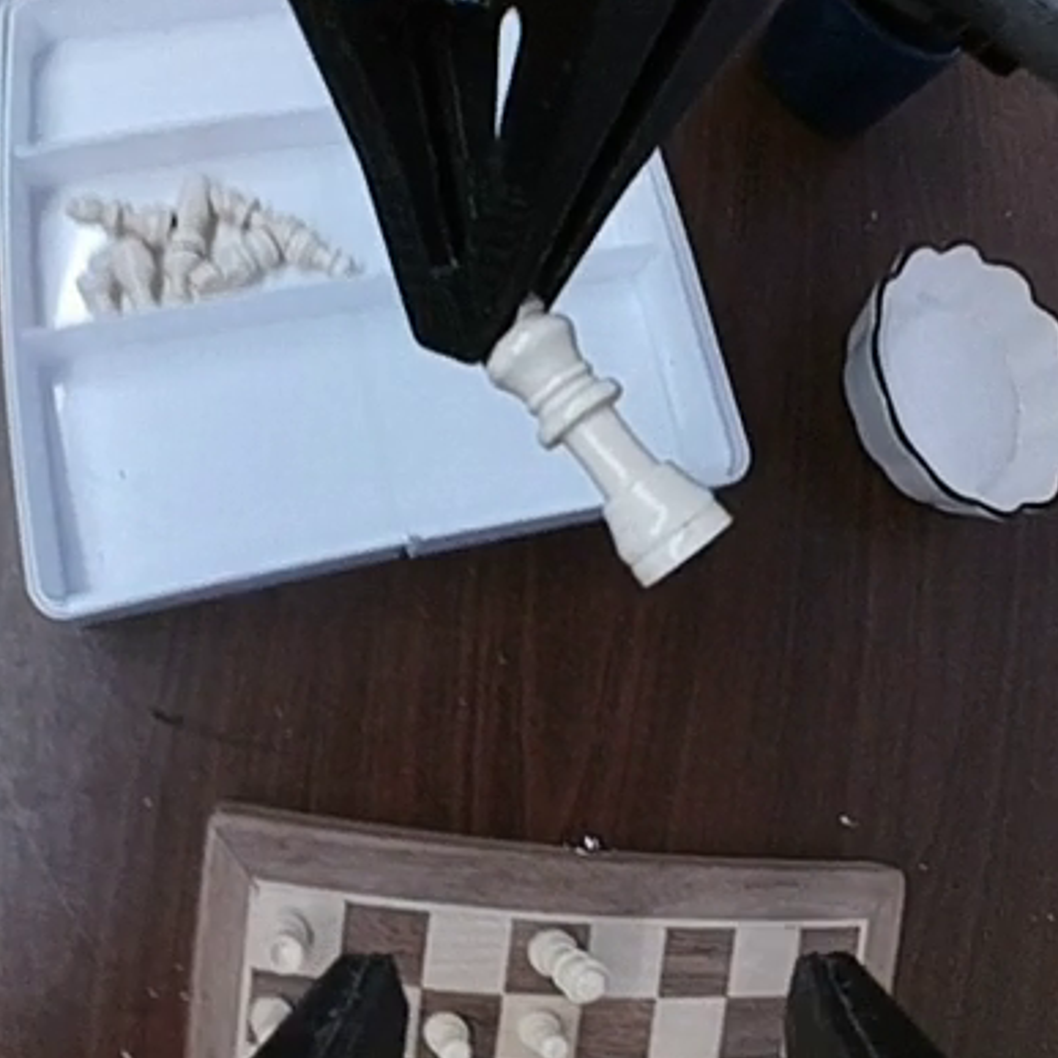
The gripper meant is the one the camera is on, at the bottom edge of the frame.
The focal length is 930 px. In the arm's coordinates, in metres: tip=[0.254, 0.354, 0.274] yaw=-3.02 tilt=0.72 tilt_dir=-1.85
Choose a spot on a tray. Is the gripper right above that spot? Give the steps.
Tray: at (258, 436)
Going straight down, the gripper lands at: (372, 816)
Offset right in the picture ≈ -0.049 m
Offset up in the picture ≈ 0.143 m
Picture right, in the arm's axes = (cos(yaw), sin(yaw)) = (cos(-3.02), sin(-3.02)) = (-0.993, -0.121)
Picture up, in the arm's axes = (-sin(yaw), cos(yaw)) = (0.121, -0.993)
Move = offset right × picture right + offset up × picture up = -0.049 × (-0.993, -0.121) + 0.143 × (0.121, -0.993) = (0.066, -0.136) m
Goal = tip + move = (0.254, 0.354) + (0.066, -0.136) = (0.320, 0.218) m
Length of the move = √(0.066² + (-0.136)²) = 0.151 m
Lined up (within 0.02 m)? 0.151 ≥ 0.02, so no
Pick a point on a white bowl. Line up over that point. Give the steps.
White bowl: at (963, 386)
Going straight down, the gripper lands at: (372, 816)
Offset right in the picture ≈ 0.289 m
Offset up in the picture ≈ 0.197 m
Picture right, in the arm's axes = (cos(yaw), sin(yaw)) = (cos(-3.02), sin(-3.02)) = (-0.993, -0.121)
Picture up, in the arm's axes = (-sin(yaw), cos(yaw)) = (0.121, -0.993)
Move = offset right × picture right + offset up × picture up = 0.289 × (-0.993, -0.121) + 0.197 × (0.121, -0.993) = (-0.263, -0.231) m
Goal = tip + move = (0.254, 0.354) + (-0.263, -0.231) = (-0.009, 0.123) m
Length of the move = √((-0.263)² + (-0.231)²) = 0.350 m
Lined up to begin with (within 0.02 m)? 0.350 ≥ 0.02, so no
